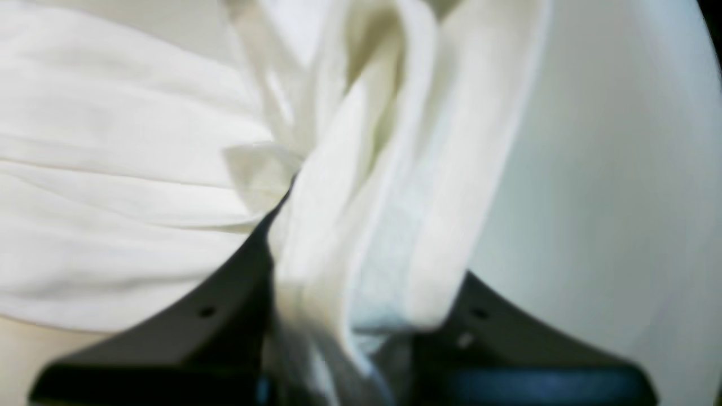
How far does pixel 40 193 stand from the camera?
165 millimetres

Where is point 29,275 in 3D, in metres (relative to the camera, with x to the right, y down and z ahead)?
(-0.169, 0.037, 0.154)

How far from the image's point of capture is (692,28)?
0.391 m

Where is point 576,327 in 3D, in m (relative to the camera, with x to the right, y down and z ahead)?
(0.164, 0.095, 0.234)

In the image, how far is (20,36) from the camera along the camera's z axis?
0.185 m

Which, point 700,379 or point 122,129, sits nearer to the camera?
point 122,129

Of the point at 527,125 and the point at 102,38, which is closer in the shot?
the point at 102,38

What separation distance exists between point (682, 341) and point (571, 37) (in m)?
0.302

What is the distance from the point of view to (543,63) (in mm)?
297

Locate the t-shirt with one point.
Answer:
[361, 186]

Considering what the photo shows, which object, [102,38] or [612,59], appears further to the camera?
[612,59]

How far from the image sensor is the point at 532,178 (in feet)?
0.847

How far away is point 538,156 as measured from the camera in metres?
0.266

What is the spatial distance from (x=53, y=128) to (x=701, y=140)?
0.577 metres

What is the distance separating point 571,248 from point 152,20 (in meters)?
0.354

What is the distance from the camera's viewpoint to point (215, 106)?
0.201 metres

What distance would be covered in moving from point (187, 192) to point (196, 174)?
0.040 ft

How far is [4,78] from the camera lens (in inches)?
6.89
